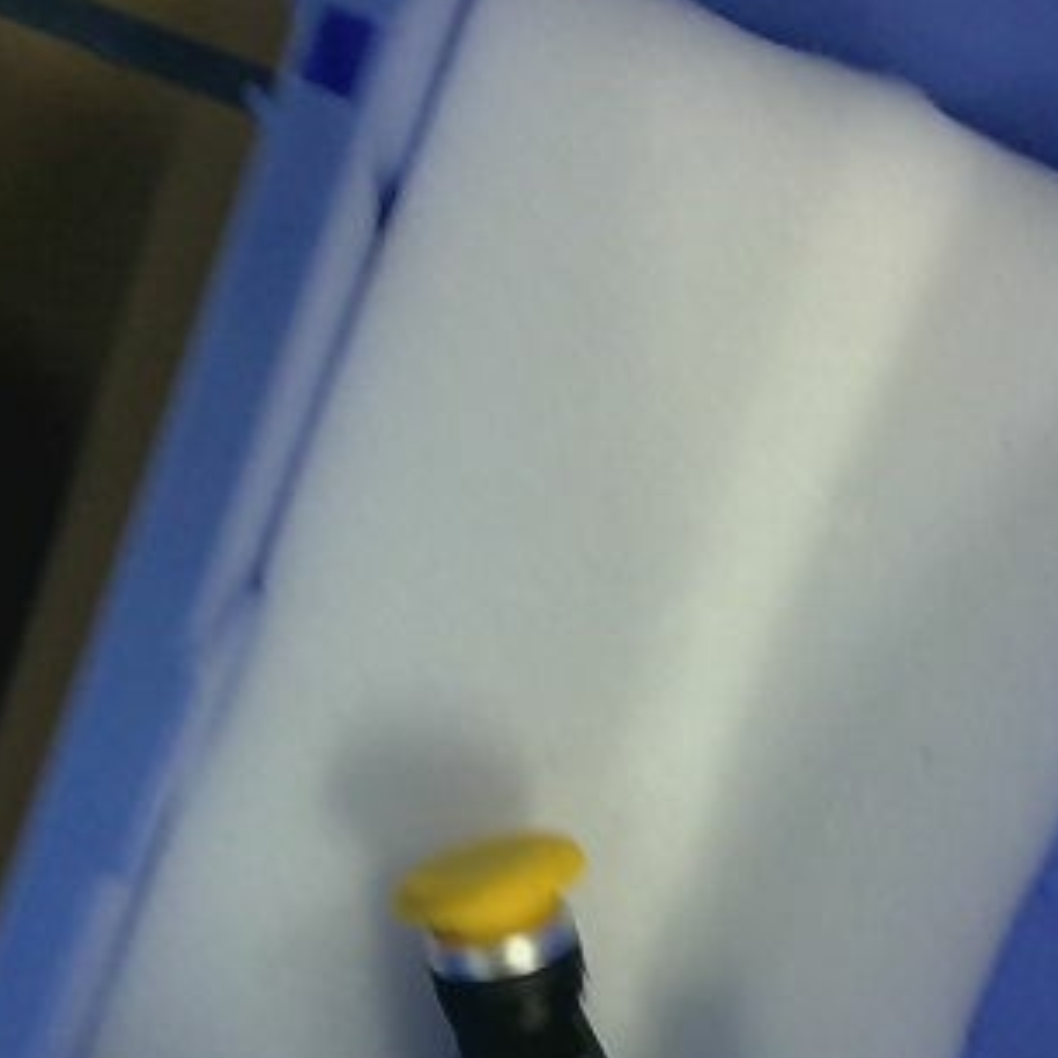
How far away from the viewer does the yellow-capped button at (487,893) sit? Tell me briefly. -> That's 12.0 in.
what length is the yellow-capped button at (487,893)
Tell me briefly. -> 1.5 in or so.
